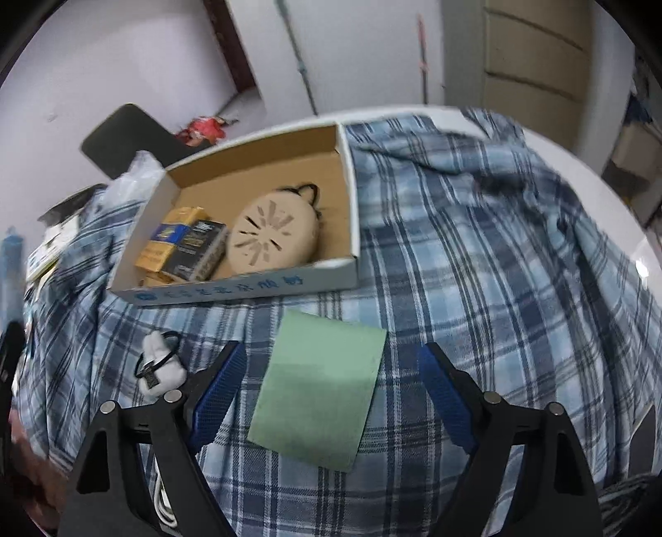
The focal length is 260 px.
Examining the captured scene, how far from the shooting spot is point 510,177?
0.172m

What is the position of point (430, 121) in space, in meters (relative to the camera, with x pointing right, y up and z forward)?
(0.144, 0.222, 0.295)

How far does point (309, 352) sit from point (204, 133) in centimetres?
236.8

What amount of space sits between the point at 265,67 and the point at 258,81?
0.089m

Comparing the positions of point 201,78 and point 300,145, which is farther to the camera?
point 201,78

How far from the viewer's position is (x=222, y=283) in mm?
164

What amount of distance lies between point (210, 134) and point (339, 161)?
7.359 ft

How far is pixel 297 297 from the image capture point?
0.616 ft

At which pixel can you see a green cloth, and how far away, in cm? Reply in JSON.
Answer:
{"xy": [319, 388], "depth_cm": 14.4}

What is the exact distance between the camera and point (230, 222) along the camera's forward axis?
0.793 feet

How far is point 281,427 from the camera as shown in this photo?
0.136m

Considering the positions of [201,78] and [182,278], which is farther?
[201,78]

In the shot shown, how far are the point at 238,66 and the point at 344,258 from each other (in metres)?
4.210

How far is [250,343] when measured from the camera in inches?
6.87

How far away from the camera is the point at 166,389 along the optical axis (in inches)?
5.80

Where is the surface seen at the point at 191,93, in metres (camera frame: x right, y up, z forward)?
(-1.599, 2.120, 2.045)

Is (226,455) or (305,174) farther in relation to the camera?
(305,174)

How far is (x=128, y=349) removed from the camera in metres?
0.191

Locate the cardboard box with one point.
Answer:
[348,194]
